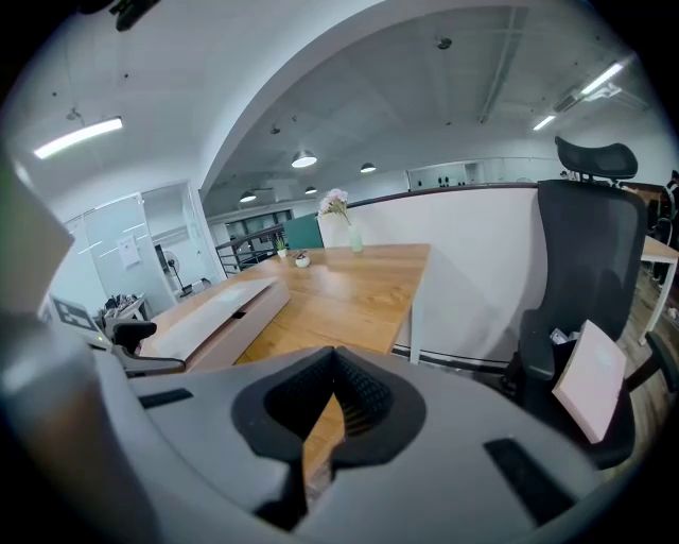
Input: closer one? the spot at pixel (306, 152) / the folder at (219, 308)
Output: folder at (219, 308)
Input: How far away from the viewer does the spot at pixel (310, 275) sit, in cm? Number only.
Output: 59.1
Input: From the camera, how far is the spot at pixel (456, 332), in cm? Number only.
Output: 70.7
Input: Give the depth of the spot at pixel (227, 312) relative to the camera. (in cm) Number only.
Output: 28.6
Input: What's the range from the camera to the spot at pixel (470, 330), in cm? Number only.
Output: 66.2
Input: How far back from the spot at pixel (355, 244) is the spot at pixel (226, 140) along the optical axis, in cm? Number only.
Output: 60.1
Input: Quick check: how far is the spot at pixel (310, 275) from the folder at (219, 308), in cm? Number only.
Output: 33.0
